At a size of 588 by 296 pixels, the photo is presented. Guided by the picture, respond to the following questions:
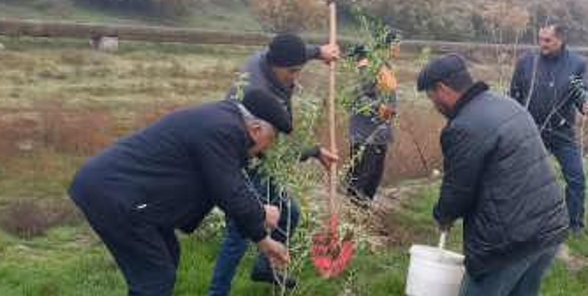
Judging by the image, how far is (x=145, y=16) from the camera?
27369 millimetres

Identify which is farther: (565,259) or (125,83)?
(125,83)

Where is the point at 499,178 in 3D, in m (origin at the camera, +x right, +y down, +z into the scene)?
(1.02, 0.15, 4.08)

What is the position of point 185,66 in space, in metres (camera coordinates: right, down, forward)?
(-2.76, -2.08, 20.93)

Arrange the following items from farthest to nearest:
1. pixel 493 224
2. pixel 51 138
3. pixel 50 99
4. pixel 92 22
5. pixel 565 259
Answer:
pixel 92 22 → pixel 50 99 → pixel 51 138 → pixel 565 259 → pixel 493 224

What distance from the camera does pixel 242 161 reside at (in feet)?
14.1

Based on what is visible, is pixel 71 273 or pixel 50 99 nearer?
pixel 71 273

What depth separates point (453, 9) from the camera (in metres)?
26.8

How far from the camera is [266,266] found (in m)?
6.14

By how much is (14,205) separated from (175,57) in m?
12.2

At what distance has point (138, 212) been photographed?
4.02m

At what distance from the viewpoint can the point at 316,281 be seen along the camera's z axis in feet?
18.5

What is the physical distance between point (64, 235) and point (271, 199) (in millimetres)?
4023

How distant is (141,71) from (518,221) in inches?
630

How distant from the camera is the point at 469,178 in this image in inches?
161

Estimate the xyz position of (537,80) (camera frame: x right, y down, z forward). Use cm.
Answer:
(222, -62, 749)

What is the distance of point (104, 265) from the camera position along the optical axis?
7004 mm

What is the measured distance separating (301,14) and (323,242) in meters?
22.1

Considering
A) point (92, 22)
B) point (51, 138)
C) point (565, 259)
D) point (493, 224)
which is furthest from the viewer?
point (92, 22)

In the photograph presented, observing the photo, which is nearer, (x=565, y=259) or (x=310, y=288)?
(x=310, y=288)

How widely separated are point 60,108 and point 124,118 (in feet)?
3.71

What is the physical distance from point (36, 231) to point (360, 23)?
4754mm

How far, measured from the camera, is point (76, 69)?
18241 mm
